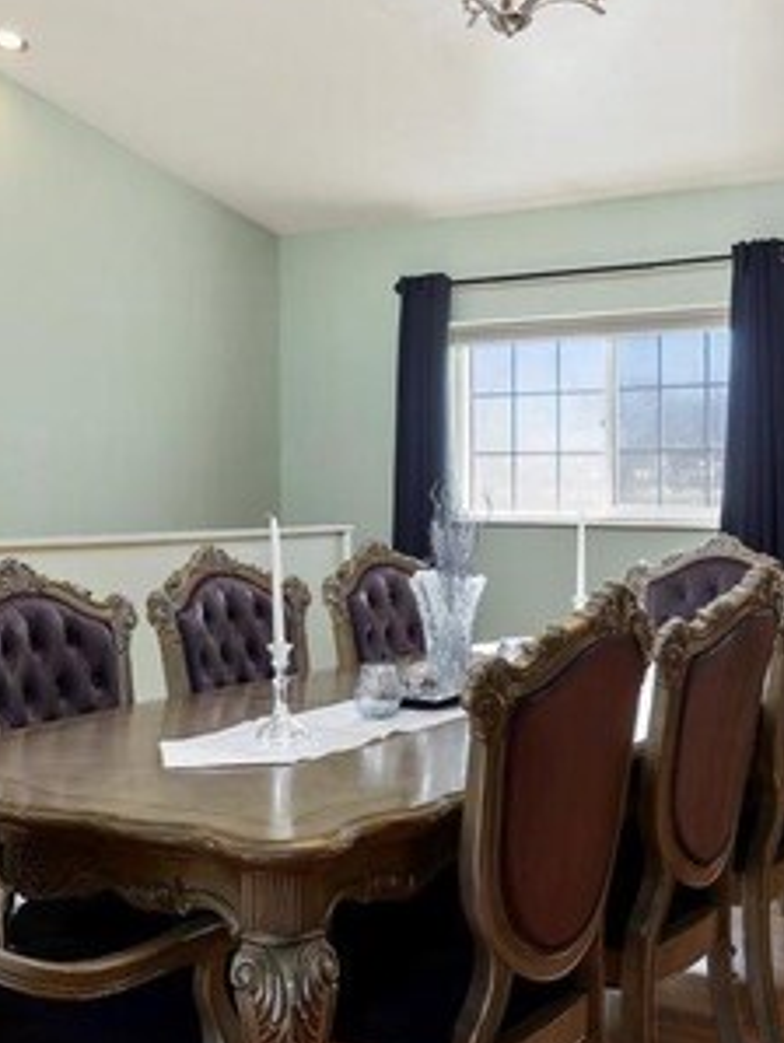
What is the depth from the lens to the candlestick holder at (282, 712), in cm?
258.1
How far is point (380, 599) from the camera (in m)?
3.723
